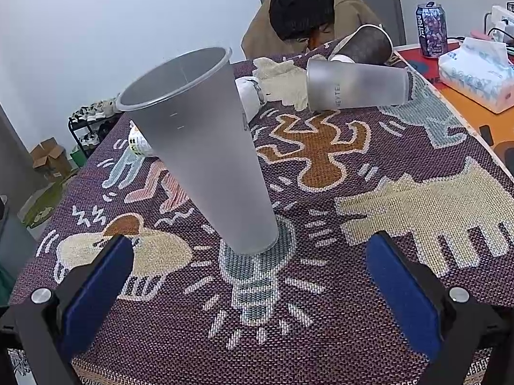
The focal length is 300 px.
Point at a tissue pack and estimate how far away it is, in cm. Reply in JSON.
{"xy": [479, 70], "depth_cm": 32.8}
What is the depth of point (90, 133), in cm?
211.6
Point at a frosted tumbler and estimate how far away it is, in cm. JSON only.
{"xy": [185, 107], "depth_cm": 16.9}
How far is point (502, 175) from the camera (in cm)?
22.2
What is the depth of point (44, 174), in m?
2.420
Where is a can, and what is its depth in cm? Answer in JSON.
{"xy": [431, 18], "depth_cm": 46.1}
